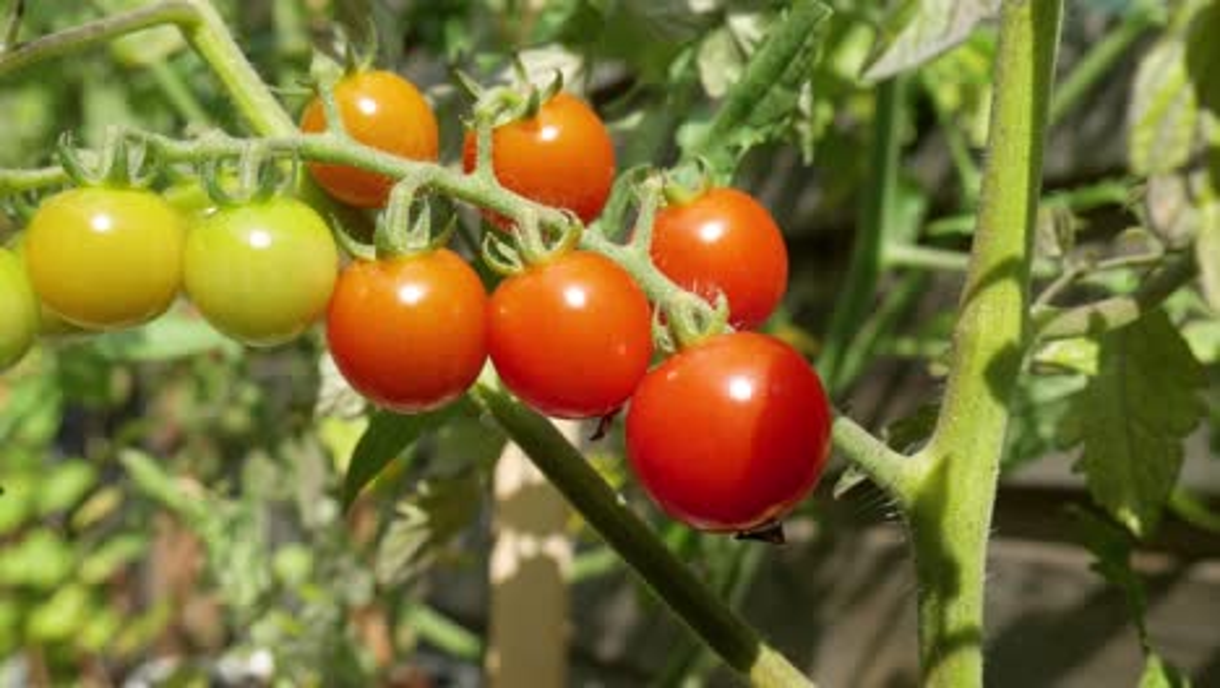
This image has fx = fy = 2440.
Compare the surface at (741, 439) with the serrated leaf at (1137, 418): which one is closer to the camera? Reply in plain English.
Closer: the surface at (741, 439)
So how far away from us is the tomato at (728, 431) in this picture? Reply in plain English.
I'd estimate 32.5 cm.
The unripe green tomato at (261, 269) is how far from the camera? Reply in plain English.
The unripe green tomato at (261, 269) sits about 32.6 cm away.
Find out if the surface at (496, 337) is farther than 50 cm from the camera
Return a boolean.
false
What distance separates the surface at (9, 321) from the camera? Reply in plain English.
Depth: 33.2 cm.
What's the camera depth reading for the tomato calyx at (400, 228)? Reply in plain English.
It's roughly 33.3 cm from the lens.
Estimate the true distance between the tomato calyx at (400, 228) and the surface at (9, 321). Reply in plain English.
Straight line: 5.5 cm.
